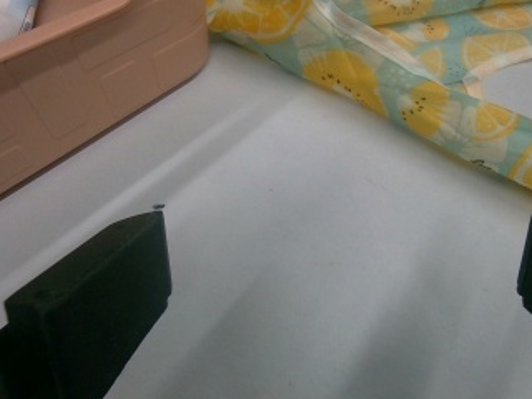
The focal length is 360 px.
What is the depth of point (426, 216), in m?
0.15
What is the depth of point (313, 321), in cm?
12.2
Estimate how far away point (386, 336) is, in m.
0.12
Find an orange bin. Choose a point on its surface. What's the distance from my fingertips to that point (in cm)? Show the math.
Where the fingertips would meet: pixel (341, 223), depth ≈ 11.4 cm
Orange bin: pixel (60, 92), depth ≈ 12.8 cm
Ahead = object depth − fingertip depth = 12.8 − 11.4 = 1.4 cm
Right of the fingertips ≈ -9.9 cm
Down from the fingertips ≈ -4.6 cm
Total distance = √(ahead² + right² + down²) = √(1.4² + (-9.9)² + (-4.6)²) = 11.0 cm
